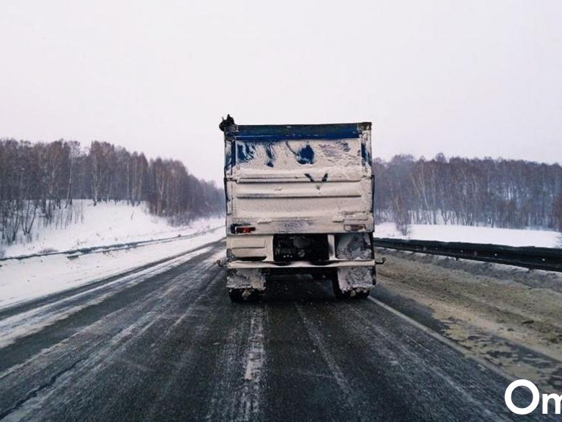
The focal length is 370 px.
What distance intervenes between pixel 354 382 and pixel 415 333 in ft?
6.01

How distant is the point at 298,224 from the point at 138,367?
3440 millimetres

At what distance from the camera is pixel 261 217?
20.4 feet

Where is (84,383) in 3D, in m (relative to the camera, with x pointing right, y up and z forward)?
(-1.67, -1.47, 3.08)

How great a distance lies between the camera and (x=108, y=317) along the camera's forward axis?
18.6 ft

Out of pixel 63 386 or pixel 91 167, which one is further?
pixel 91 167

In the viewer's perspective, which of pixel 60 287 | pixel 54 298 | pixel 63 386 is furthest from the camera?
pixel 60 287

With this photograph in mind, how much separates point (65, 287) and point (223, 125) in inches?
247

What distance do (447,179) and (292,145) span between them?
68706mm

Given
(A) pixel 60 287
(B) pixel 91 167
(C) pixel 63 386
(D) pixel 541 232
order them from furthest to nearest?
1. (B) pixel 91 167
2. (D) pixel 541 232
3. (A) pixel 60 287
4. (C) pixel 63 386

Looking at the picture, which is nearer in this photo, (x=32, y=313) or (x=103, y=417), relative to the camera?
(x=103, y=417)

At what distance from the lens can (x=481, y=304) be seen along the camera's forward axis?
6.46 metres

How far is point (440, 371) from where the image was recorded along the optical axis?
3.35 metres

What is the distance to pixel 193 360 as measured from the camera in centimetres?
367

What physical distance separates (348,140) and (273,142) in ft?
4.36

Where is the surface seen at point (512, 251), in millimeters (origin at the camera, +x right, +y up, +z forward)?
(5665, -980, 9333)

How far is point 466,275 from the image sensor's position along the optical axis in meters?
9.87

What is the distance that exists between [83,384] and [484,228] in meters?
59.3

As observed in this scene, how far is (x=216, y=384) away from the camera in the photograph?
3.06 m

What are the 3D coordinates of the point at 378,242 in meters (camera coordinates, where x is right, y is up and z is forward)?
(5.66, -1.81, 21.78)

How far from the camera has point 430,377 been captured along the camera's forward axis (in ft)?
10.5

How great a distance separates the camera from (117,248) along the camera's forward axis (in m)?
19.6

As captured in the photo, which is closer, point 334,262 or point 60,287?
point 334,262
